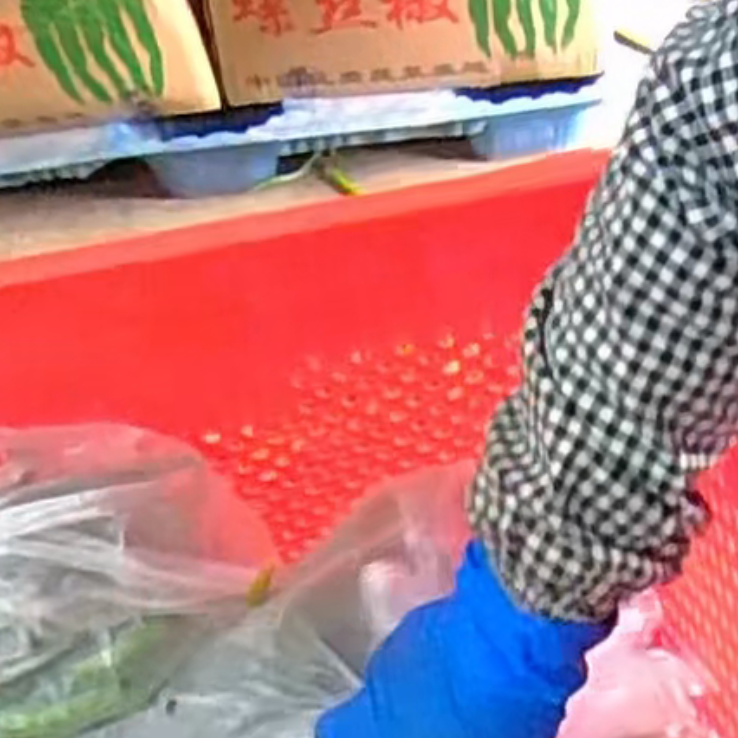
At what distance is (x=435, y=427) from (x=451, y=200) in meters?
0.157

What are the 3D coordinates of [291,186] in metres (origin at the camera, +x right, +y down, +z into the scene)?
(-0.111, -0.267, 1.743)

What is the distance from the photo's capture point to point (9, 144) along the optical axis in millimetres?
1643

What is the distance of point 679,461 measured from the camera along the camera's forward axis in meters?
0.418

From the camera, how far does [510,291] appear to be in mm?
568

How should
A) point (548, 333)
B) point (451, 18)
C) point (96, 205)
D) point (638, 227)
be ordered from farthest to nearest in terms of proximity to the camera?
point (96, 205), point (451, 18), point (548, 333), point (638, 227)

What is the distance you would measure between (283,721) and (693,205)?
299mm

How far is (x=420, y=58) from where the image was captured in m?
1.612

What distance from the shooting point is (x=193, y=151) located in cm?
164.5

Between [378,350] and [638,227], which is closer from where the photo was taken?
[638,227]

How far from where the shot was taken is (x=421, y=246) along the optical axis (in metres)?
0.538

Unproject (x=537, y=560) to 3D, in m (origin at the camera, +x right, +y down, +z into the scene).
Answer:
(0.060, 0.067, 0.439)

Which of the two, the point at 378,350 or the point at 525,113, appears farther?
the point at 525,113

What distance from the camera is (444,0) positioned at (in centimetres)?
150.6

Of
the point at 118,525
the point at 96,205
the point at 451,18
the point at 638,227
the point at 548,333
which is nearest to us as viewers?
the point at 638,227

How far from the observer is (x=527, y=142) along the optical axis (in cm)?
171.0

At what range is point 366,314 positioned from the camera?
571 millimetres

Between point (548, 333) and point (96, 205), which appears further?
point (96, 205)

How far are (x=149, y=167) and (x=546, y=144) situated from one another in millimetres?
560

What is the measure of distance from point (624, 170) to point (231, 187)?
1.396 metres

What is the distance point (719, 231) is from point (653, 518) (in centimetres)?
11.1

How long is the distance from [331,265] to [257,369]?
79 millimetres

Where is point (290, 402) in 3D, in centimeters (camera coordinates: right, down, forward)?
(-3.9, 1.6, 61.4)
